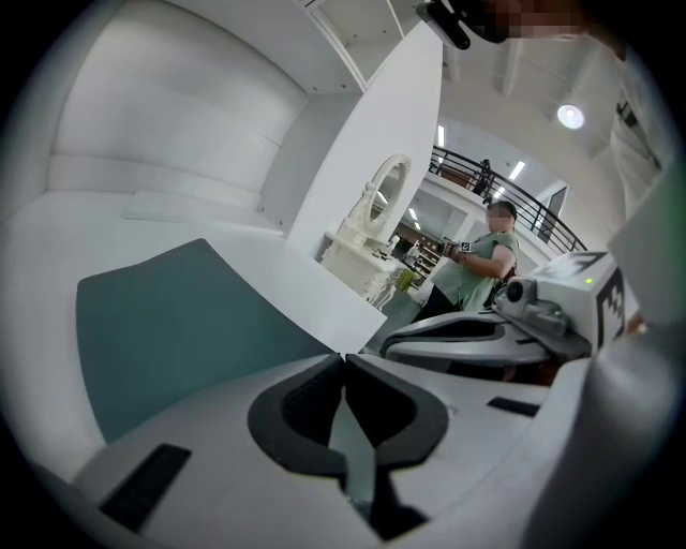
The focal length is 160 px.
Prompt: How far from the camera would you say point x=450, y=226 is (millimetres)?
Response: Maybe 3566 millimetres.

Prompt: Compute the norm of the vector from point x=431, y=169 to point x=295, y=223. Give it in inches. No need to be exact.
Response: ~182 inches

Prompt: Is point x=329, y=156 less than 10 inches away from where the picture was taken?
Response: no

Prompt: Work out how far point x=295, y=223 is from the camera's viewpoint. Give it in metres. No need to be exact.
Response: Depth: 0.47 metres.

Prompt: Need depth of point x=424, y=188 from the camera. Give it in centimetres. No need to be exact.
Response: Approximately 340 centimetres.

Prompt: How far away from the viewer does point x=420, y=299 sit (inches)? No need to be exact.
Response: The camera is 154 inches from point x=420, y=299.

